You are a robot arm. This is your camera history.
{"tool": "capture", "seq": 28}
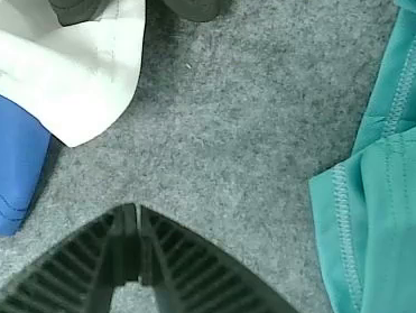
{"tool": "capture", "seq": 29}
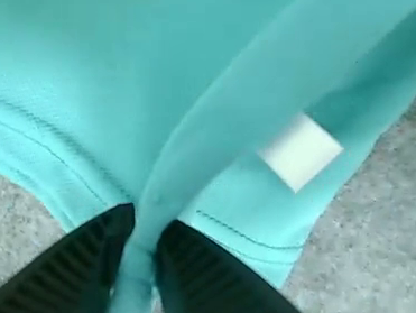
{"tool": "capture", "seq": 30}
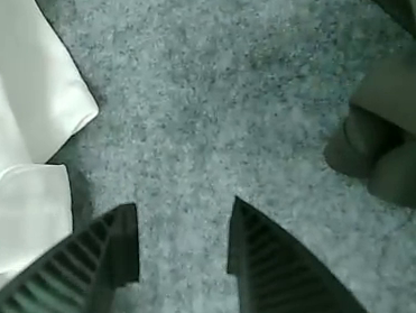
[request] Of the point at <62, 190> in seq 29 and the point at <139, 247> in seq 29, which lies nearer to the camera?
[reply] the point at <139, 247> in seq 29
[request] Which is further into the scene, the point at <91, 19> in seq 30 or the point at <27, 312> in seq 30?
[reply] the point at <91, 19> in seq 30
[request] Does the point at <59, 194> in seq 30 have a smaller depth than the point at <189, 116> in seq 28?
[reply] yep
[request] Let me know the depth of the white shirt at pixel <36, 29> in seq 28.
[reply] 20.0 centimeters
